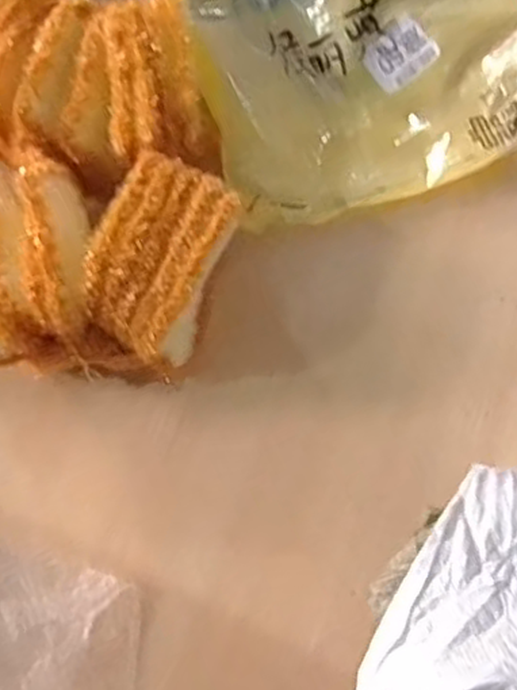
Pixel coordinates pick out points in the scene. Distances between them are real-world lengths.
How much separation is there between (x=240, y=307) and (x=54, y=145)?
0.629 ft

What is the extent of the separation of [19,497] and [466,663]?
0.347 m

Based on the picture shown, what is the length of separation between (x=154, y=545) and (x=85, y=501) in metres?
0.062

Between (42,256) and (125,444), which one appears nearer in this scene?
(42,256)

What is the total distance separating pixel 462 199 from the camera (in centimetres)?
67.9

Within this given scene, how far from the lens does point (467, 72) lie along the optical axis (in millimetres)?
716

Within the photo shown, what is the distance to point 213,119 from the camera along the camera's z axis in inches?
26.97

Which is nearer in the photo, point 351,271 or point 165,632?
point 165,632

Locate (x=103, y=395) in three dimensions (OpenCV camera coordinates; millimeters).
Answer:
(-122, 40, 657)

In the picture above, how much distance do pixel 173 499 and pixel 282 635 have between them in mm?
126

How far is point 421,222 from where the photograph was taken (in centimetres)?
68.1

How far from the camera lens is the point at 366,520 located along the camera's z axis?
62.5 cm

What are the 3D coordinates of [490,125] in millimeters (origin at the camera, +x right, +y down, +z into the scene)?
(198, -188, 686)

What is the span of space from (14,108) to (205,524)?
343 mm

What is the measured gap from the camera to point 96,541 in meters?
0.621

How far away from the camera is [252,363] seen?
0.662 meters

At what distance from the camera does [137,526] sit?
62.6 cm

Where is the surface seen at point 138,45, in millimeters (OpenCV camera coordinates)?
(-92, -230, 623)

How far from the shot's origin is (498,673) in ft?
1.453

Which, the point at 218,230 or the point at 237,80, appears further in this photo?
the point at 237,80

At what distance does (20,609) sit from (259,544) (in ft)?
0.570
